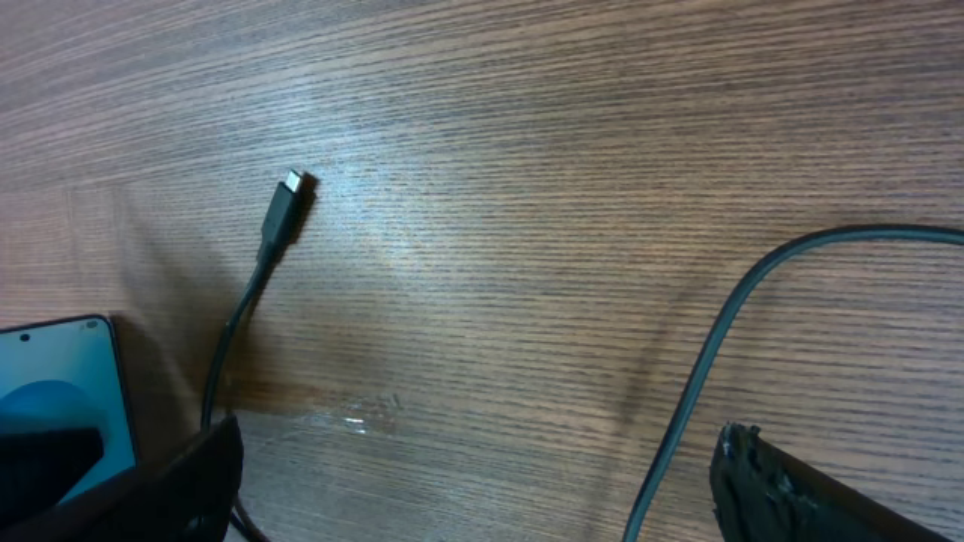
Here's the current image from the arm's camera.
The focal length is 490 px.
I need to know whether the phone is less than 10 cm from the hand's fingertips. Return a boolean.
False
